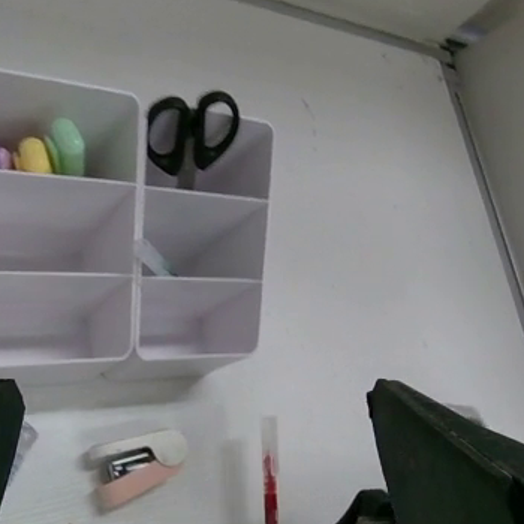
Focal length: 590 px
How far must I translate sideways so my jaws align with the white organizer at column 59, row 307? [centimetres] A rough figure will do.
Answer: 10 cm left
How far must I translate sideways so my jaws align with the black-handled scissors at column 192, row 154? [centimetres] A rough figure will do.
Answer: 1 cm left
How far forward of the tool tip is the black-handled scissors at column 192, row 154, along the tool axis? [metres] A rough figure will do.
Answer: 0.25 m
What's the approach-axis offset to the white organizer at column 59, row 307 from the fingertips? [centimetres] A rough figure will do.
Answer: 17 cm
